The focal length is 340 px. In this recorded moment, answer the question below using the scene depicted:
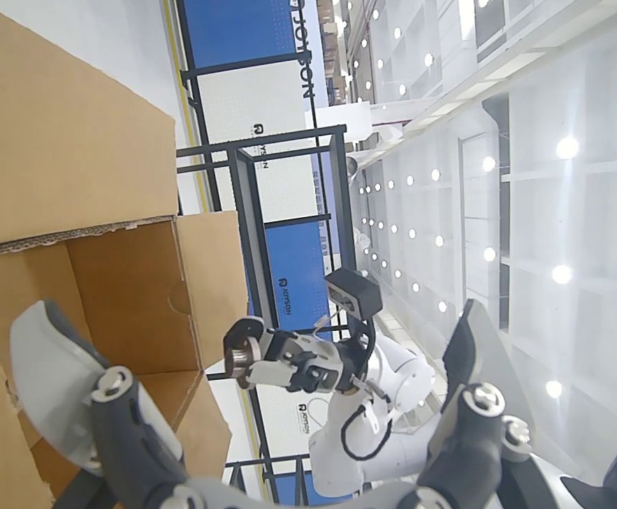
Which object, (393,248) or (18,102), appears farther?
(393,248)

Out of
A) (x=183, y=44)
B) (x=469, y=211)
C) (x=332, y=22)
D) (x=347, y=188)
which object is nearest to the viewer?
(x=347, y=188)

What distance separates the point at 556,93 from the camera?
4183mm

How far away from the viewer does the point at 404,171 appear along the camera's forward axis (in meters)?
7.42

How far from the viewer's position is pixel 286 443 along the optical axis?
340.4 cm

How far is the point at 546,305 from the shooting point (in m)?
4.38

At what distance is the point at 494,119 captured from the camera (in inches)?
204.85

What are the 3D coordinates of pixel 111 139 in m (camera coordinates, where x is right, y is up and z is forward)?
(-0.159, 0.093, 0.273)

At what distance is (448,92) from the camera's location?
207.71 inches

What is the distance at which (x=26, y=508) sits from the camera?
145mm

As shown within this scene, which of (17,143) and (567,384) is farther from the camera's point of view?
(567,384)

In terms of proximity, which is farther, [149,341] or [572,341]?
[572,341]

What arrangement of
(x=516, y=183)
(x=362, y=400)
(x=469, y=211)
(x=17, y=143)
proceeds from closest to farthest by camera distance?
(x=17, y=143)
(x=362, y=400)
(x=516, y=183)
(x=469, y=211)

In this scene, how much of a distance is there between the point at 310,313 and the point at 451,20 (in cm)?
515.5

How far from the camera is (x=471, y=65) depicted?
5241mm

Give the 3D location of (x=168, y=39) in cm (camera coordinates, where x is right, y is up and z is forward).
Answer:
(-113.4, 173.8, 278.2)

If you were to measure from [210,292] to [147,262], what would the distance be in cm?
9.9

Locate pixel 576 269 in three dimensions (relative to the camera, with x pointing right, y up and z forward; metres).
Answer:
(3.218, -0.166, 3.962)

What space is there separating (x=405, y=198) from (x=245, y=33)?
5194mm

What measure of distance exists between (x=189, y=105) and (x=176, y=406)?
10.710 ft

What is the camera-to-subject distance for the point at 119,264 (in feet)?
1.46

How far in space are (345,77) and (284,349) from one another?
819.2 cm

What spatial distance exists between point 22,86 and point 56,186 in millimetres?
57
